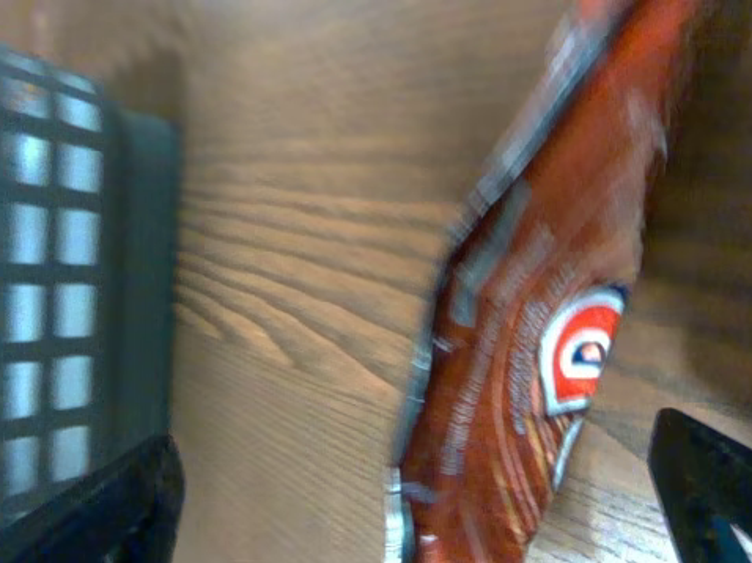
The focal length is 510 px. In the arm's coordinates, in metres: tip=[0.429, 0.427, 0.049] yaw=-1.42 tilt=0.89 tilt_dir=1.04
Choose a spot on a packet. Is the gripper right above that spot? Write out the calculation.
Packet: pixel (516, 343)
Where the gripper would land: (462, 450)
Gap right in the image ~ 0.006 m
Gap up in the image ~ 0.023 m
Image right, in the arm's axes = (cos(yaw), sin(yaw)) = (cos(-1.42), sin(-1.42)) = (0.150, -0.989)
Image up, in the arm's axes = (-sin(yaw), cos(yaw)) = (0.989, 0.150)
Move = gap right * image right + gap up * image up = 0.006 * (0.150, -0.989) + 0.023 * (0.989, 0.150) = (0.024, -0.002) m
New position = tip + move = (0.429, 0.427) + (0.024, -0.002) = (0.453, 0.425) m
Distance to move = sqrt(0.024**2 + (-0.002)**2) = 0.024 m
Lined up (within 0.02 m)? 0.024 >= 0.02, so no
